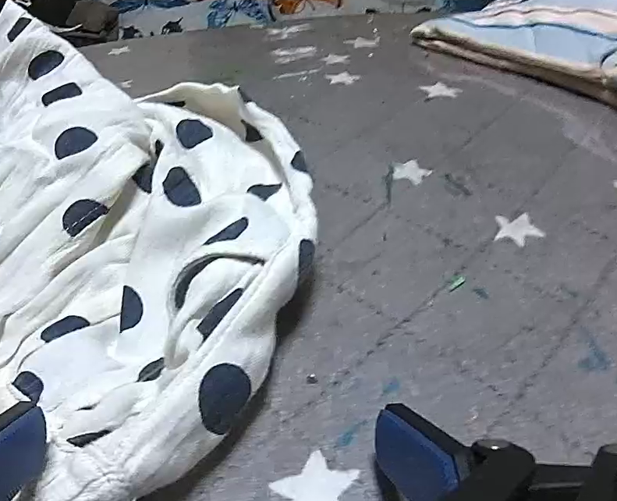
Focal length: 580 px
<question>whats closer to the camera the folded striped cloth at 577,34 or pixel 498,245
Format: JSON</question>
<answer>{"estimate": "pixel 498,245"}</answer>
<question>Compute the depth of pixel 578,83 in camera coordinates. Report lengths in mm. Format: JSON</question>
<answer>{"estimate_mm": 379}</answer>
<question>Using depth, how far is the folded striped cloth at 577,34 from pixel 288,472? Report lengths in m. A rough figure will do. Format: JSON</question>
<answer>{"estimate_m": 0.38}</answer>
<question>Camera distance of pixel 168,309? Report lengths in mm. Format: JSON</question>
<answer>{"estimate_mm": 211}</answer>
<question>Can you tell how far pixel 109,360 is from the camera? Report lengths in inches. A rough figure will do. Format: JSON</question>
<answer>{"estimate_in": 7}</answer>
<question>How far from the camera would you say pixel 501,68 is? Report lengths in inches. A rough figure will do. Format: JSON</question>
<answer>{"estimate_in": 17}</answer>
